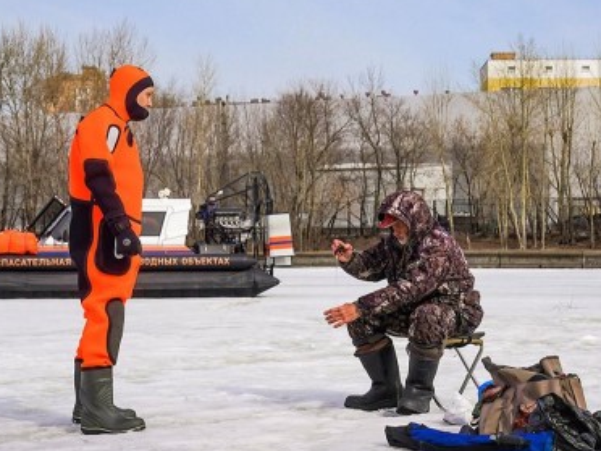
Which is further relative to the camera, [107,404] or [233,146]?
[233,146]

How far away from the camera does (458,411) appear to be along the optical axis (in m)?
5.32

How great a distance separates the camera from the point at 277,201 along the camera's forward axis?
3694 centimetres

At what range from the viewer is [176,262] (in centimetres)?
1476

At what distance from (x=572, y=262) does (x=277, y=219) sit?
11600mm

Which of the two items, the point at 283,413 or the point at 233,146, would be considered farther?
the point at 233,146

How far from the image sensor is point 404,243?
5.65 metres

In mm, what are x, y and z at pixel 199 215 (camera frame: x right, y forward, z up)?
(-1500, 16435, 144)

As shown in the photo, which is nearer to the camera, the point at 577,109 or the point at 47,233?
the point at 47,233

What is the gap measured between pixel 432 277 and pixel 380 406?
765mm

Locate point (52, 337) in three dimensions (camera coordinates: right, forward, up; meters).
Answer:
(-2.13, 9.54, -0.96)

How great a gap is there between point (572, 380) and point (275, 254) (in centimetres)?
1135

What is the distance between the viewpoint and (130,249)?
4.97 metres

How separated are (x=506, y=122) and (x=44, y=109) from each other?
48.8ft

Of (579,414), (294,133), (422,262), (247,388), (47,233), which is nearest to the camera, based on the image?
(579,414)

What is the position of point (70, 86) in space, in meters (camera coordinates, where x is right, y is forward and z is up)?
(-7.60, 36.47, 4.58)

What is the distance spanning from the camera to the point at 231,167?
127 feet

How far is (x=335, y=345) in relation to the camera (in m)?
8.84

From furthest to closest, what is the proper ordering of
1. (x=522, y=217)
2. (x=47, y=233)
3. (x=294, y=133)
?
1. (x=294, y=133)
2. (x=522, y=217)
3. (x=47, y=233)

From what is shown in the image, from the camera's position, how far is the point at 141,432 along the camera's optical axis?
509 cm

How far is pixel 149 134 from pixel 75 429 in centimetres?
3334

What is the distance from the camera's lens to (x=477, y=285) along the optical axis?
17618mm

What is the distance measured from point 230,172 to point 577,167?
11.8 metres
